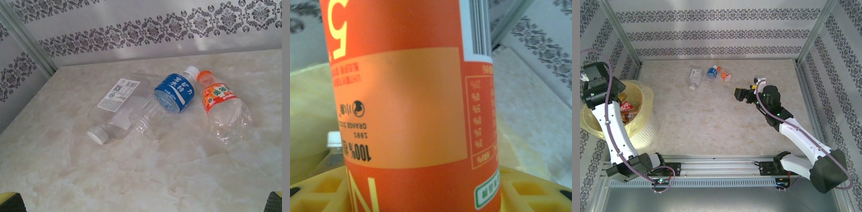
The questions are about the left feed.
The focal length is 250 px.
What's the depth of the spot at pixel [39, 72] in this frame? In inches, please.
Around 34.3 in.
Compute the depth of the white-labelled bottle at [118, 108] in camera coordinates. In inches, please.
Around 18.6 in.
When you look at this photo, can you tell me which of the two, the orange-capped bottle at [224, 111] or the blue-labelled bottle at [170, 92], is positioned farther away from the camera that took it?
The blue-labelled bottle.
